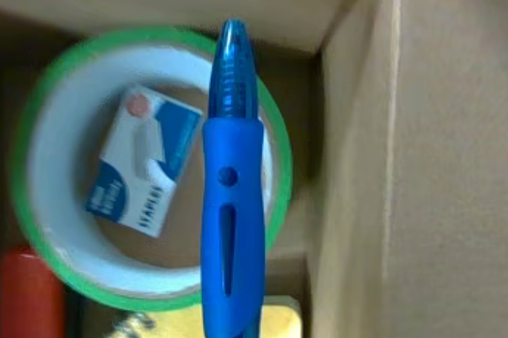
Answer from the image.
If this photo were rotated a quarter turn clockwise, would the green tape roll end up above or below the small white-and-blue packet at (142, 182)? above
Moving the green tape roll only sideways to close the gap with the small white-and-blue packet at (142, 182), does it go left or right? right
